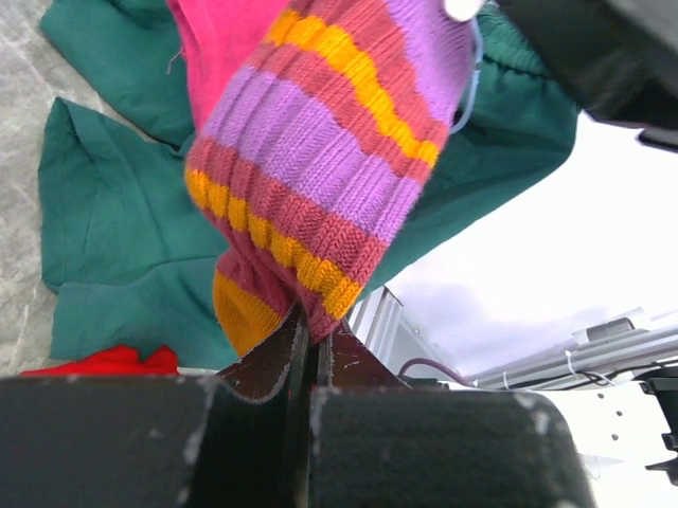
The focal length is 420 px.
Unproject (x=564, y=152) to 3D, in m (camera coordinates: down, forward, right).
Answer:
(-0.064, 0.255, 0.140)

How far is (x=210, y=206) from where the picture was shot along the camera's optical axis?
0.140 m

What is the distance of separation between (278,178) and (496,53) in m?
0.213

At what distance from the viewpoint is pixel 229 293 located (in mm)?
163

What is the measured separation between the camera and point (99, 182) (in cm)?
40.0

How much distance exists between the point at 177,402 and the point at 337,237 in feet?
0.270

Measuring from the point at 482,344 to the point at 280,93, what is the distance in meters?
0.675

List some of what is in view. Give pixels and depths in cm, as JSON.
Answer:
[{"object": "sock", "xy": [319, 159], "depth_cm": 11.4}]

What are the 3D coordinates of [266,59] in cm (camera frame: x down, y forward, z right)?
(-6.1, 12.8, -2.2)

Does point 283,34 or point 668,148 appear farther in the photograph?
point 668,148

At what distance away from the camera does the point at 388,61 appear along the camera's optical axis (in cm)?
12.0

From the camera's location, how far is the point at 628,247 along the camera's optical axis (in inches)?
21.92

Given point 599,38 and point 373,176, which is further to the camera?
point 599,38

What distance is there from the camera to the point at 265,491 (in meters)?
0.059

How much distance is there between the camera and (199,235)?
0.429 m

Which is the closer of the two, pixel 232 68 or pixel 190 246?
pixel 232 68

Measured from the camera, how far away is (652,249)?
55.1 cm

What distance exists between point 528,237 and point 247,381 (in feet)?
1.913
